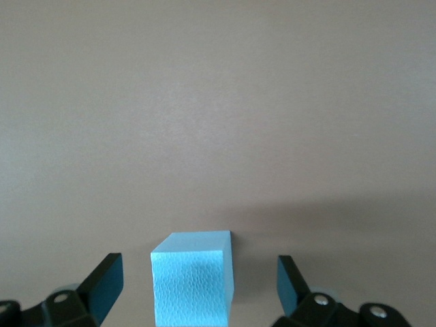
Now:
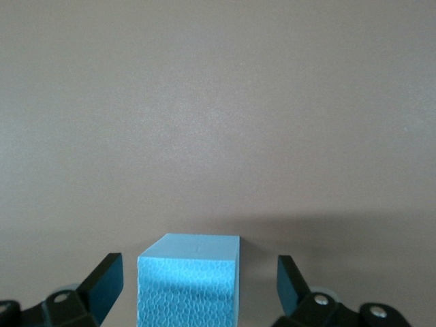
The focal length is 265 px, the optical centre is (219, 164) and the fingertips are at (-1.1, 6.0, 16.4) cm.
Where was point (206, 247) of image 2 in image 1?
[202, 241]
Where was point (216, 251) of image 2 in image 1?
[209, 244]
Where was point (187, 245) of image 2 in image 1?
[187, 241]
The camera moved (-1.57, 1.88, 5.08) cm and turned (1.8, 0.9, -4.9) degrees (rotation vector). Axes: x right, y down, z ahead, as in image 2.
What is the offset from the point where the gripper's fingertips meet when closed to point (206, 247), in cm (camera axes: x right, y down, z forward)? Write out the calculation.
In image 1: (202, 241)
Lens distortion: small
Without the rotation = (202, 241) rotated by (-1.8, -0.9, 4.9) degrees = (191, 248)
Parallax in x = 191 − 206 = -15 px
Pixels from centre = 191 − 219 = -28 px
Depth = (focal length × move right − pixels from centre × move ahead) / parallax = (265 × (-1.57) − (-28) × 5.08) / (-15) = (-416.05 − (-142.24)) / (-15) = -273.81 / (-15) = 18.3 cm
Right of the camera = (x − centre x) × depth / focal length = (206 − 219) × 18.3 / 265 = -0.9 cm
Down from the camera = (y − centre y) × depth / focal length = (247 − 164) × 18.3 / 265 = 5.7 cm
From the fingertips = (right, down, depth) − fingertips = (-0.9, 5.7, 18.3) − (-1.1, 6.0, 16.4) = (0.2, -0.3, 1.9) cm
Would the fingertips close on that exact spot? no
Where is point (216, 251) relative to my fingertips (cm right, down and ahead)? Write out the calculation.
In image 1: (209, 244)
Lens distortion: small
Without the rotation = (209, 244) rotated by (-1.8, -0.9, 4.9) degrees = (197, 252)
Parallax in x = 197 − 216 = -19 px
Pixels from centre = 197 − 219 = -22 px
Depth = (focal length × move right − pixels from centre × move ahead) / parallax = (265 × (-1.57) − (-22) × 5.08) / (-19) = (-416.05 − (-111.76)) / (-19) = -304.29 / (-19) = 16.0 cm
Right of the camera = (x − centre x) × depth / focal length = (216 − 219) × 16.0 / 265 = -0.2 cm
Down from the camera = (y − centre y) × depth / focal length = (251 − 164) × 16.0 / 265 = 5.3 cm
From the fingertips = (right, down, depth) − fingertips = (-0.2, 5.3, 16.0) − (-1.1, 6.0, 16.4) = (0.9, -0.7, -0.4) cm
Would the fingertips close on that exact spot? yes
